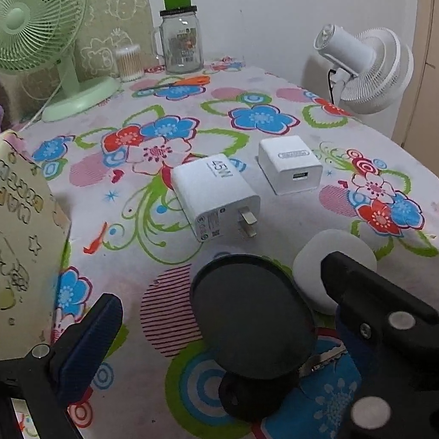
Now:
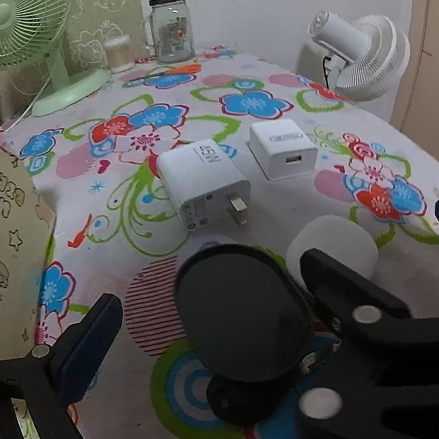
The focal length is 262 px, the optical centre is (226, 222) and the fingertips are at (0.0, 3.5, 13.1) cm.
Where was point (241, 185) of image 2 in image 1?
[252, 200]
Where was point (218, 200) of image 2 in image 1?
[230, 213]
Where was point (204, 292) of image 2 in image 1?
[218, 298]
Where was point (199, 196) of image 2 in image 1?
[212, 209]
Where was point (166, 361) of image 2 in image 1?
[180, 361]
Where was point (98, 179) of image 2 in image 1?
[112, 188]
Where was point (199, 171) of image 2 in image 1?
[213, 185]
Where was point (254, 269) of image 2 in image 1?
[263, 278]
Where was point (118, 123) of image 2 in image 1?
[129, 133]
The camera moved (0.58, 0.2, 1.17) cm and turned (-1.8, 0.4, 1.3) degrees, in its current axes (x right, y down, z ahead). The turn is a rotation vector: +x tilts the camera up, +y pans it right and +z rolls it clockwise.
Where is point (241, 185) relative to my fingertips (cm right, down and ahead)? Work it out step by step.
Match in image 1: (252, 200)
Lens distortion: small
With the camera's turn undone = (252, 200) rotated by (1.8, -0.4, -1.3) degrees = (250, 191)
Shift in x = 250 − 241 = 9 px, too small to triangulate
Depth by eye ≈ 15.6 cm
Right of the camera = (x − centre x) × depth ÷ focal length = (241 − 226) × 15.6 ÷ 262 = 0.9 cm
Down from the camera = (y − centre y) × depth ÷ focal length = (185 − 222) × 15.6 ÷ 262 = -2.2 cm
From the fingertips = (right, down, depth) − fingertips = (0.9, -2.2, 15.6) − (0.0, 3.5, 13.1) = (0.9, -5.7, 2.5) cm
Would the fingertips close on that exact spot? no
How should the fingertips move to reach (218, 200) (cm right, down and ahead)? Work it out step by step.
Match in image 1: (230, 213)
Lens distortion: small
With the camera's turn undone = (230, 213) rotated by (1.8, -0.4, -1.3) degrees = (228, 205)
Shift in x = 228 − 218 = 10 px
Pixels from centre = 228 − 226 = 2 px
Depth = (focal length × move right − pixels from centre × move ahead) ÷ shift = (262 × 0.58 − 2 × 1.17) ÷ 10 = (151.96 − 2.34) ÷ 10 = 149.62 ÷ 10 = 15.0 cm
Right of the camera = (x − centre x) × depth ÷ focal length = (218 − 226) × 15.0 ÷ 262 = -0.5 cm
Down from the camera = (y − centre y) × depth ÷ focal length = (200 − 222) × 15.0 ÷ 262 = -1.3 cm
From the fingertips = (right, down, depth) − fingertips = (-0.5, -1.3, 15.0) − (0.0, 3.5, 13.1) = (-0.5, -4.8, 1.9) cm
Would the fingertips close on that exact spot? no
